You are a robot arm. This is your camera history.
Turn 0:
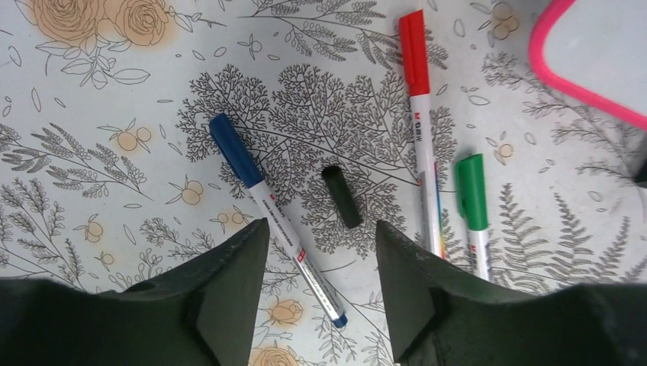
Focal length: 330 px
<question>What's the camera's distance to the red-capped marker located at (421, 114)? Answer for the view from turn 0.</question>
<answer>16.9 cm</answer>
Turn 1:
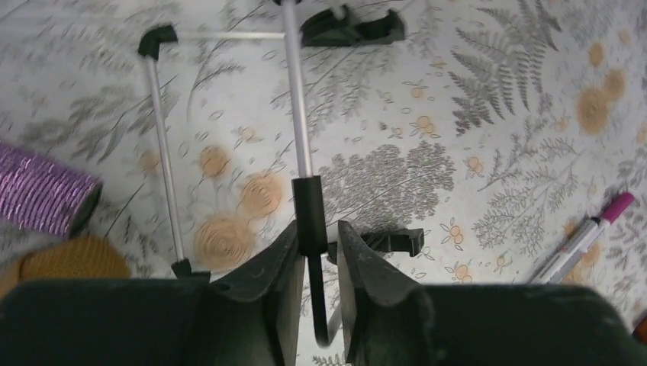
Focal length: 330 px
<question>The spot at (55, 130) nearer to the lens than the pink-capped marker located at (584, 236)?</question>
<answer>Yep</answer>
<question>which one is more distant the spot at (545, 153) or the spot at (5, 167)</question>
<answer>The spot at (545, 153)</answer>
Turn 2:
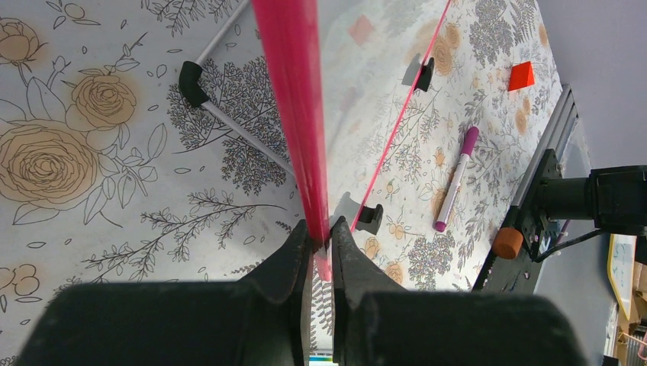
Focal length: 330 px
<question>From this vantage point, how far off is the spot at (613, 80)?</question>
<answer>62.3 cm</answer>
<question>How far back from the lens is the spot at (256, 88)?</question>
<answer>21.9 cm</answer>
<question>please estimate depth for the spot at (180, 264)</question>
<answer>18.3 cm</answer>
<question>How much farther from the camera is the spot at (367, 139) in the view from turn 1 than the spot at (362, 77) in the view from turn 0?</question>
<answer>7.5 cm</answer>
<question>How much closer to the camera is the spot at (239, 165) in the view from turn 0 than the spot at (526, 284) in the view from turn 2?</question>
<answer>28.7 cm</answer>
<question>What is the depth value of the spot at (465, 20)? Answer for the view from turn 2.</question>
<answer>41.0 cm</answer>
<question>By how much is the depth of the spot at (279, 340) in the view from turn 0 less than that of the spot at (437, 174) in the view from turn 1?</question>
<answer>6.1 cm</answer>
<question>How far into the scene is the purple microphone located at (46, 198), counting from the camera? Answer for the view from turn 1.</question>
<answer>16.2 cm</answer>
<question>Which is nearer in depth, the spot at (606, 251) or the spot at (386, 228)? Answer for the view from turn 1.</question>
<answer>The spot at (386, 228)</answer>
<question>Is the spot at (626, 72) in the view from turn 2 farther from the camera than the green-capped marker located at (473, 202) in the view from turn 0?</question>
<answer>Yep</answer>
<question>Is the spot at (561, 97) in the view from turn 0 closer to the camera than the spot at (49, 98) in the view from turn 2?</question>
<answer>Nope</answer>
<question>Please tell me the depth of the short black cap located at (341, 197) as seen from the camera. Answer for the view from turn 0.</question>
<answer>17.8 cm</answer>
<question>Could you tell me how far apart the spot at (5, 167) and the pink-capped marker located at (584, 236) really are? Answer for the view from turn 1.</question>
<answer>43.7 cm</answer>
